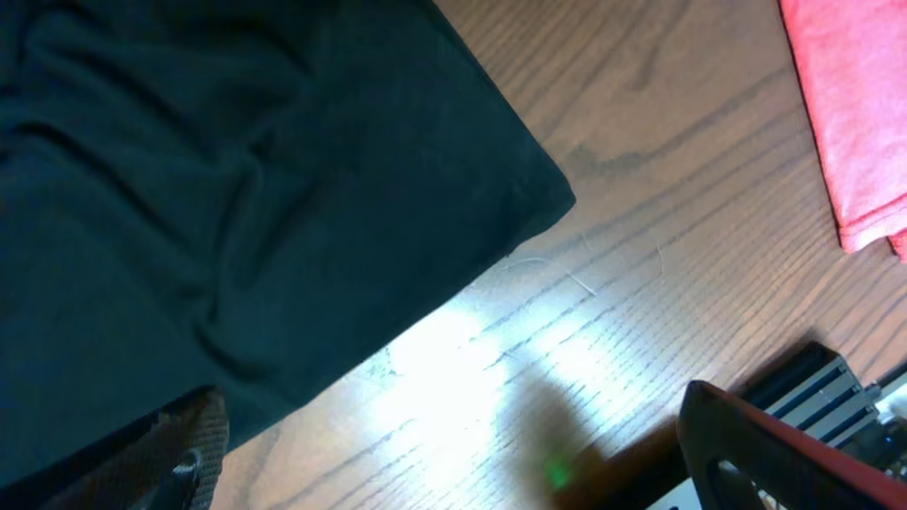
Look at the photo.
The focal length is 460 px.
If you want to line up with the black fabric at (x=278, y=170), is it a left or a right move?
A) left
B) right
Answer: A
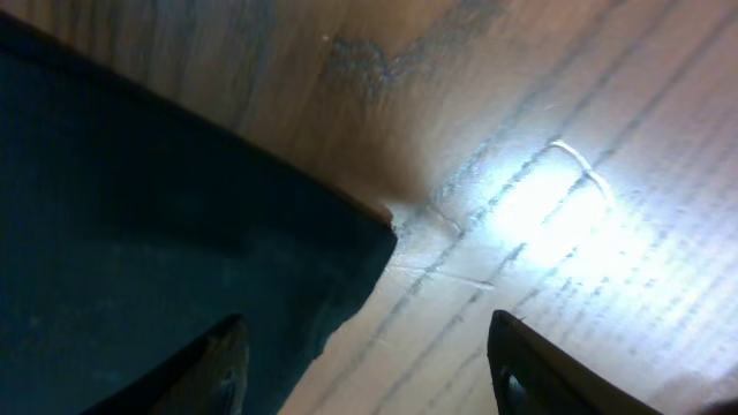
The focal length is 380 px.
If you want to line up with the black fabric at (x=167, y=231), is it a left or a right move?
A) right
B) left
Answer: B
